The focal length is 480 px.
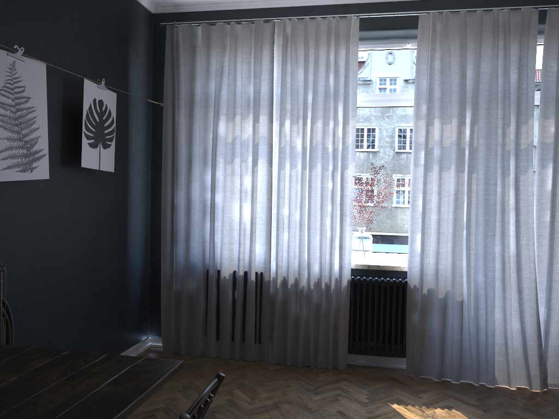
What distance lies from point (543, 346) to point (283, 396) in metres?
1.95

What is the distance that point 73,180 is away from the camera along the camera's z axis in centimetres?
320

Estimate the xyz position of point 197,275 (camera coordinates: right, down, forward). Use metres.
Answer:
(-0.68, 0.49, 4.05)

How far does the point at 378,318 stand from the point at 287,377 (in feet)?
2.92

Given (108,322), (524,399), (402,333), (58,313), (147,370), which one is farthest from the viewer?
(402,333)

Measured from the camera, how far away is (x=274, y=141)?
12.8 feet

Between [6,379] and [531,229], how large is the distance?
340cm

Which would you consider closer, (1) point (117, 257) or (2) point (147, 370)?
(2) point (147, 370)

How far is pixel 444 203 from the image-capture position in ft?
11.9

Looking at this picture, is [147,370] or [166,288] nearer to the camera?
[147,370]

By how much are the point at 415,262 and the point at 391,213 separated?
565mm

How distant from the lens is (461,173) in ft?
11.8

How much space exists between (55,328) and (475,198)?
3040mm

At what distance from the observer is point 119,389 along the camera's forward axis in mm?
1564

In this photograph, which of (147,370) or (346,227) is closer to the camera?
(147,370)

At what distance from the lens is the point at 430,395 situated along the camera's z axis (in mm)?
3396

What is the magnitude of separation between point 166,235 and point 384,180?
1.91m

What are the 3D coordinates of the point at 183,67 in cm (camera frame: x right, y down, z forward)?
(-79, -124, 401)

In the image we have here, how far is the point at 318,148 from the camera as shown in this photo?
3840mm

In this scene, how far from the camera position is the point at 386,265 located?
12.8 feet

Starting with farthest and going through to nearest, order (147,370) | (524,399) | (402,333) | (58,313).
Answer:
(402,333) → (524,399) → (58,313) → (147,370)

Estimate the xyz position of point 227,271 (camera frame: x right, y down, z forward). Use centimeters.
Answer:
(-43, 45, 400)

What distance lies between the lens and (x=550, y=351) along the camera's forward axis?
3528 mm
